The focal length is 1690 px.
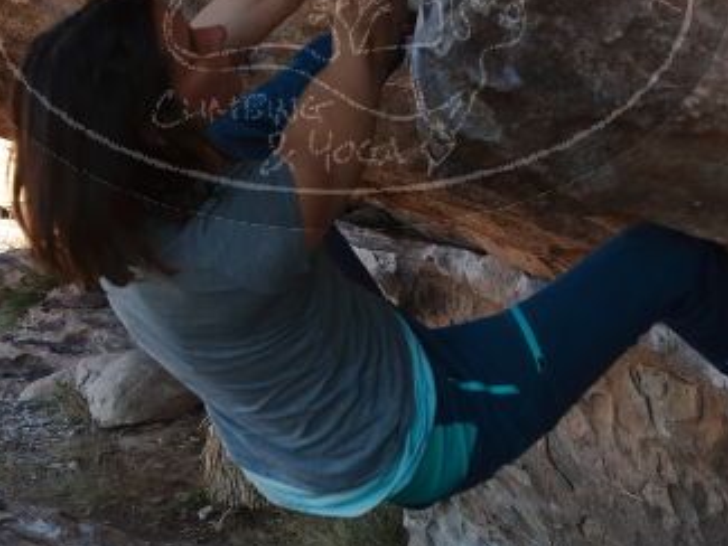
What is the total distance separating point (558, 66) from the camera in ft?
8.36

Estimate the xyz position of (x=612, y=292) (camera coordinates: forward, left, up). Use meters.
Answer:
(2.91, -0.43, -0.03)

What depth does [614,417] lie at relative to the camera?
459cm

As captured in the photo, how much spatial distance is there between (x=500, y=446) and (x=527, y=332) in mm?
200

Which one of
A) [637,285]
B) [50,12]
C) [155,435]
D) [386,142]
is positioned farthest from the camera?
[155,435]

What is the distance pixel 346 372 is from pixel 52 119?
0.72 m

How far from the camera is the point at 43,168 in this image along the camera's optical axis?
2.40 meters

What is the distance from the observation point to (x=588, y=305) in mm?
2897

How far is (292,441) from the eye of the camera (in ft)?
9.44

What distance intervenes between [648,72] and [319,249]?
62 centimetres

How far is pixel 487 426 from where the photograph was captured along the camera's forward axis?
2.88 m

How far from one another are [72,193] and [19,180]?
127 mm

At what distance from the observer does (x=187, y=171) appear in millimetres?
2462

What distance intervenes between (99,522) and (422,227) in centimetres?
243

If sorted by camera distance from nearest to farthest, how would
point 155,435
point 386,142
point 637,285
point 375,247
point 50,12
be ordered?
point 637,285 → point 386,142 → point 50,12 → point 375,247 → point 155,435

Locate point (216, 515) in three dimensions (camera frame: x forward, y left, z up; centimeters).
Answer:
(744, 65, -107)

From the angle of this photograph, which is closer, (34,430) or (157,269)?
(157,269)

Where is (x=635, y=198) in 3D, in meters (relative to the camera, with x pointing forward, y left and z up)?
(2.92, -0.47, 0.13)

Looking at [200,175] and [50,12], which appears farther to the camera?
[50,12]

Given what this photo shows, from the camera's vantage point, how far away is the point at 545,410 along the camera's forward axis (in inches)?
114

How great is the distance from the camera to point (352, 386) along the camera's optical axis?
2.82 m

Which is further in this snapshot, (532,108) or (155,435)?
(155,435)

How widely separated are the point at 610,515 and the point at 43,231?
274 cm
